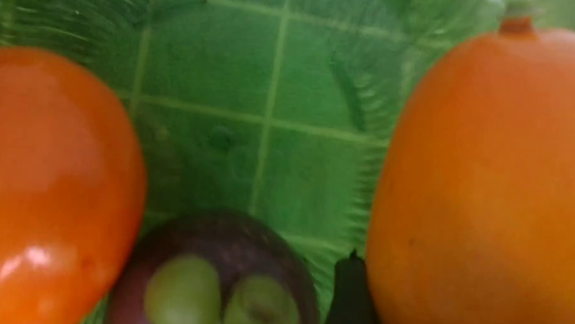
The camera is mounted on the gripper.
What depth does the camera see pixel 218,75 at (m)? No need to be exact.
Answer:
I'd say 0.22 m.
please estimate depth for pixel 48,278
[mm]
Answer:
136 mm from the camera.
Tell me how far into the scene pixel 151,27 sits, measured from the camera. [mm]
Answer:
It's roughly 216 mm from the lens.
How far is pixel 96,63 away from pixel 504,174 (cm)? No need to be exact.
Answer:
About 17 cm.
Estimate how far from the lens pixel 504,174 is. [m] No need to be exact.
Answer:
The camera is 0.08 m from pixel 504,174.
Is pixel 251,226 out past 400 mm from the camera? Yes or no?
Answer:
no
